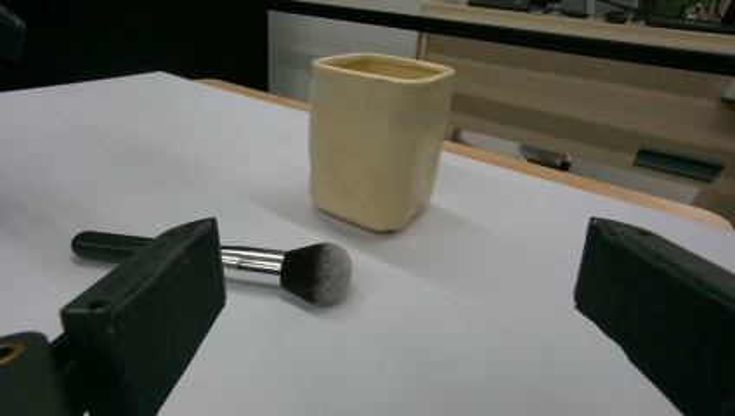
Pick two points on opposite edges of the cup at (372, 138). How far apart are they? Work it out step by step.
Real size: about 13.2 cm
Edge pixels: (360, 224), (385, 56)
Size in the image = sqrt((385 - 360)^2 + (224 - 56)^2) = 170 px
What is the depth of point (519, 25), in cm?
119.4
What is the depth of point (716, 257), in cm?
28.3
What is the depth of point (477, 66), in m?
1.360
